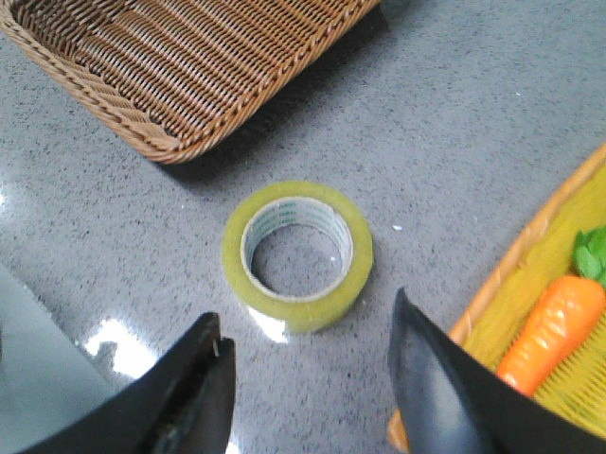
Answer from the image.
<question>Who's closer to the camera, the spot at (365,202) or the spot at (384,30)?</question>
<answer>The spot at (365,202)</answer>
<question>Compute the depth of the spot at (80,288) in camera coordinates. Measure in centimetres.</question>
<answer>37.3cm</answer>
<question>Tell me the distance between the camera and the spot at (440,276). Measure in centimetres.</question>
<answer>38.0cm</answer>
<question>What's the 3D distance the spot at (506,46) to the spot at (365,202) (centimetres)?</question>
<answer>23.3cm</answer>
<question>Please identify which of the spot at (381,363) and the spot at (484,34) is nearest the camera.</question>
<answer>The spot at (381,363)</answer>
